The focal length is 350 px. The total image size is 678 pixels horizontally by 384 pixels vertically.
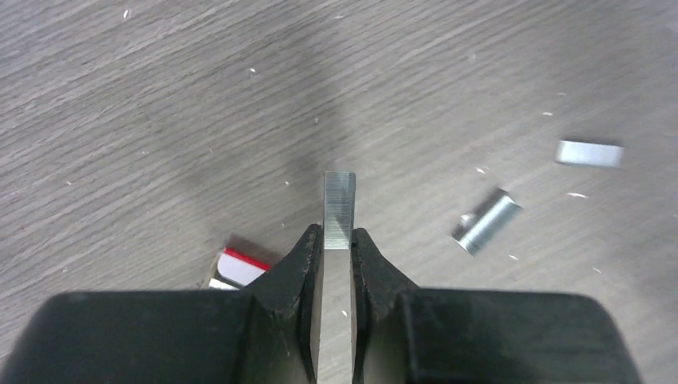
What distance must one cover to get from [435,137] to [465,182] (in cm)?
2.9

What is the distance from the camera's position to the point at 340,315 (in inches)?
7.39

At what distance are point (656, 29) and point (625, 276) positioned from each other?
139mm

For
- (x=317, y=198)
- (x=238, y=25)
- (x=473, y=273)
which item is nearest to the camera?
(x=238, y=25)

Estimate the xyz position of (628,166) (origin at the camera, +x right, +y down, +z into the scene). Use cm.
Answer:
(16.0, -1.6, 18.9)

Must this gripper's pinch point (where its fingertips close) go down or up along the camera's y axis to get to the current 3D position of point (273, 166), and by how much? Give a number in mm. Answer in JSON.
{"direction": "up", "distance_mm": 31}

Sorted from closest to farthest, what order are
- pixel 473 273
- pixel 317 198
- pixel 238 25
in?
1. pixel 238 25
2. pixel 317 198
3. pixel 473 273

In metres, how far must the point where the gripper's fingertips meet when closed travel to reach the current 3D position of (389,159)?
0.049

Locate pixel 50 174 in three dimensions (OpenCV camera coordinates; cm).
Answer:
(-12.8, -0.9, 15.2)

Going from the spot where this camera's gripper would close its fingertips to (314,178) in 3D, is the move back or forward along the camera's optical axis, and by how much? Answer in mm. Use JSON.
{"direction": "forward", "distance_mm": 18}

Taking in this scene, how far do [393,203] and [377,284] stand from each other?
9.5 centimetres

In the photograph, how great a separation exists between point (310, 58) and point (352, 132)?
0.125 feet

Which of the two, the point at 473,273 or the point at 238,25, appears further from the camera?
the point at 473,273

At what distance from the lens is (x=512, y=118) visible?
0.174m

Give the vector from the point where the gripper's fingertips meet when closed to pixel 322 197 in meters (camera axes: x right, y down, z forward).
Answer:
(-0.006, -0.016, 0.021)

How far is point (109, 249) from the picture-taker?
16.3 centimetres

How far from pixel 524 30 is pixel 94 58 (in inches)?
7.62

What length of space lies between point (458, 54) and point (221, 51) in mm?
108

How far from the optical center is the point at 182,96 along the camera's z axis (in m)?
0.151

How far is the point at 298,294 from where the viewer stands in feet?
0.254

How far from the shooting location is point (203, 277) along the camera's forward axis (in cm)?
17.2

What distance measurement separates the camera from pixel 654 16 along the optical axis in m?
0.170

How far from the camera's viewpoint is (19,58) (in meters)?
0.140

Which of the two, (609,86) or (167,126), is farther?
(609,86)

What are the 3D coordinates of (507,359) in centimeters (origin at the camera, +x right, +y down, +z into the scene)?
(1.5, 1.5, 3.0)

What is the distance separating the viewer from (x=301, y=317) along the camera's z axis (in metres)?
0.071
